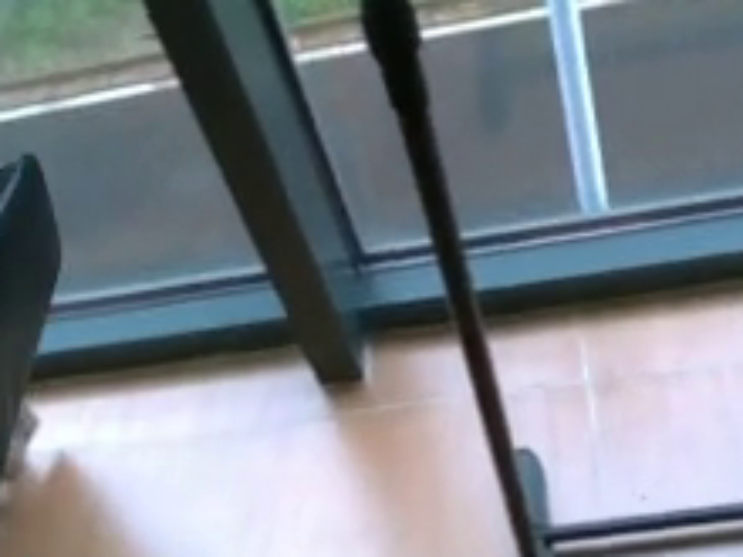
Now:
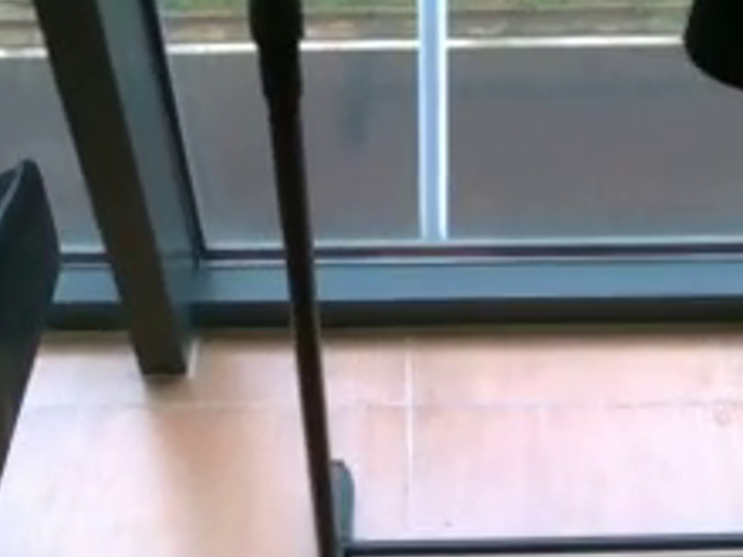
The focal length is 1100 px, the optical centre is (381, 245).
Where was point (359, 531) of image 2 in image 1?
[555, 516]
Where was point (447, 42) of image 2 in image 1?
[578, 4]
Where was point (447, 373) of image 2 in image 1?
[623, 345]
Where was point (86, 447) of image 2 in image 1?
[275, 463]
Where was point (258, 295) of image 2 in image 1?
[421, 292]
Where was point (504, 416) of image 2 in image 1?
[690, 381]
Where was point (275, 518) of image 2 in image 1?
[469, 509]
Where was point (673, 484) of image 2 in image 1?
out of view
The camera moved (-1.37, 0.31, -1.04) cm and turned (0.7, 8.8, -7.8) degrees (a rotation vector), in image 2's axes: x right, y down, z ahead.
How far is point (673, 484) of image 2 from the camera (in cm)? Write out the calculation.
Same point in image 1: out of view, so can't triangulate
Estimated depth ≈ 143.7 cm
